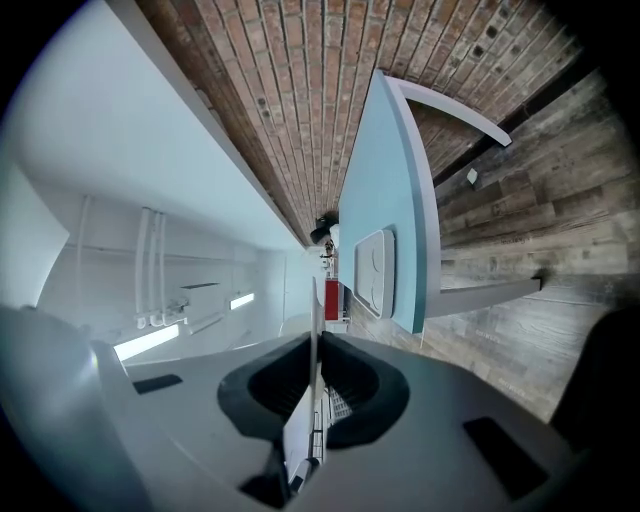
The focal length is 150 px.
Q1. So how far is the point at (435,273) from the point at (333,301)? In meters, please. Digits only.
A1. 4.09

Q2. Of the two, the point at (322,289) and the point at (435,273), which one is farther back?
A2. point at (322,289)

Q3. How far does the camera sit from the point at (367,123)? In meters, please. Digits only.
A3. 0.48

Q4. is the point at (214,313) closer than 1 metre to the camera
(yes/no)
A4. no

Q5. Tell me if the point at (193,263) is farther away than the point at (333,301). (yes/no)
A5. no

Q6. How far from the camera would you say the point at (235,150) is? In meters, please. Digits only.
A6. 0.69

